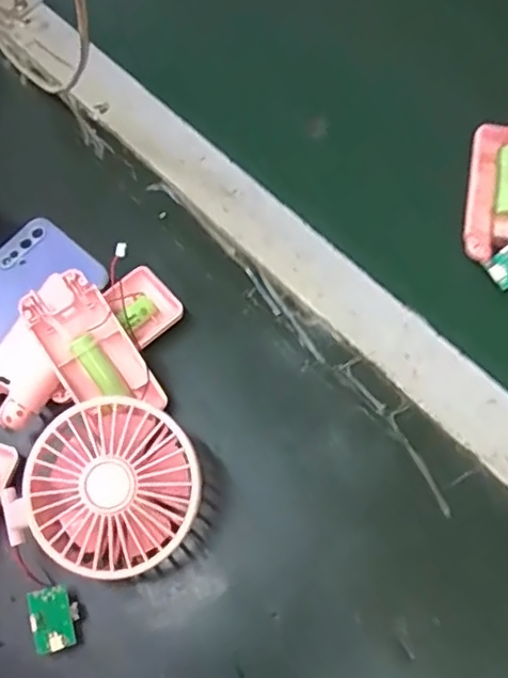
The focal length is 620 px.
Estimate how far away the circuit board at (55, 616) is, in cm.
32.0
